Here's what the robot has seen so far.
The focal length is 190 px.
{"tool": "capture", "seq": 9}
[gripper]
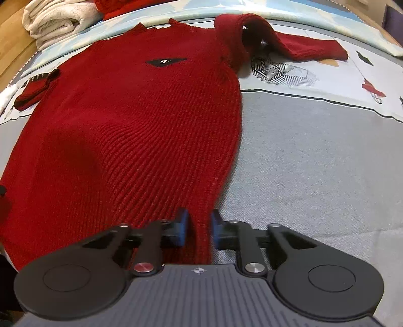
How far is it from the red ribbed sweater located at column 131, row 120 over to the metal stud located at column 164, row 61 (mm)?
160 mm

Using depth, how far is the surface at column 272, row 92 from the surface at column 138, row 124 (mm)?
189 mm

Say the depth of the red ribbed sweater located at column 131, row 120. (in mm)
220 mm

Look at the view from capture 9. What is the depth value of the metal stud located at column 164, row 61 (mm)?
301 mm

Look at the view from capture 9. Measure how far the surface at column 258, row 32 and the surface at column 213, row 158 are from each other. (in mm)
229 mm

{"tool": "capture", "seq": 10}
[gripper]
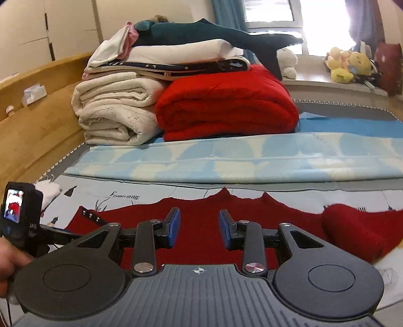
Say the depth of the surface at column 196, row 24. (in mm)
713 mm

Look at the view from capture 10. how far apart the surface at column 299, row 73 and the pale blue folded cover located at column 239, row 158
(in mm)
1035 mm

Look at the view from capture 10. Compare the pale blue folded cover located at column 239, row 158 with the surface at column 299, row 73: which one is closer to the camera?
the pale blue folded cover located at column 239, row 158

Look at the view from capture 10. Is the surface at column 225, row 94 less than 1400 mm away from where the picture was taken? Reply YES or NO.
YES

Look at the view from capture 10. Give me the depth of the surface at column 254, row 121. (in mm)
669 mm

